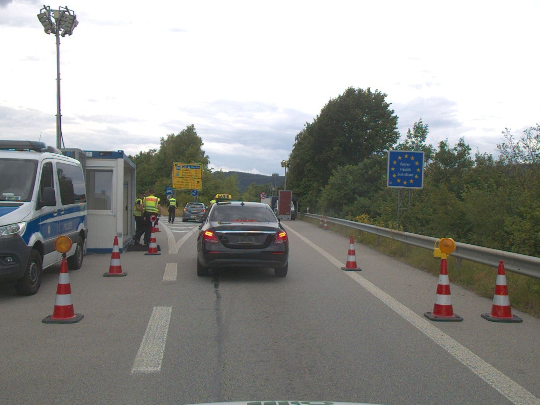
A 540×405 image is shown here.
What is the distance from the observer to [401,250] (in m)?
16.4

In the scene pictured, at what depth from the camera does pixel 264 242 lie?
33.0 feet

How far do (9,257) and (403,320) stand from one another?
563 centimetres

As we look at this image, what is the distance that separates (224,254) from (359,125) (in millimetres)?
42443

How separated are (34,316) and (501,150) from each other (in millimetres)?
16668

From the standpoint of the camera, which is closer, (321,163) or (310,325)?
(310,325)

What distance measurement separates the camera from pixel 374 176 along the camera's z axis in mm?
33454

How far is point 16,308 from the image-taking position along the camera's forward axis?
7.59 metres

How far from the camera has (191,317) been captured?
714 centimetres

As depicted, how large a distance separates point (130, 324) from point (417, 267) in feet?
28.0

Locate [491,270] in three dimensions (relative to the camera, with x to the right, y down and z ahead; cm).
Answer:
(441, 129, 1093)

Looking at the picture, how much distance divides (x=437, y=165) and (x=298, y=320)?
20.7m

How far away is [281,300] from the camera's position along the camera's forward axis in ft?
27.9

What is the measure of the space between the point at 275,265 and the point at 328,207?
25.7 metres

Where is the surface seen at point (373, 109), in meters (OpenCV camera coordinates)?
(9.98, -8.56, 52.75)

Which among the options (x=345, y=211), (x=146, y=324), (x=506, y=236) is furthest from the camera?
(x=345, y=211)

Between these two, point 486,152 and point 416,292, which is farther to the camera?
point 486,152

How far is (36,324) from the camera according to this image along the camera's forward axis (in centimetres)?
665

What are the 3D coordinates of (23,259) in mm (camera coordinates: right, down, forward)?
(-3647, 795, 8018)

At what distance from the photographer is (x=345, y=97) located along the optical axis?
174ft

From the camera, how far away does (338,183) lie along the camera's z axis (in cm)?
3475

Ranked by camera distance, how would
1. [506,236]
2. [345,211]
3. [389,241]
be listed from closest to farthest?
1. [506,236]
2. [389,241]
3. [345,211]

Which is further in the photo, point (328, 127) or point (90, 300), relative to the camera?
point (328, 127)
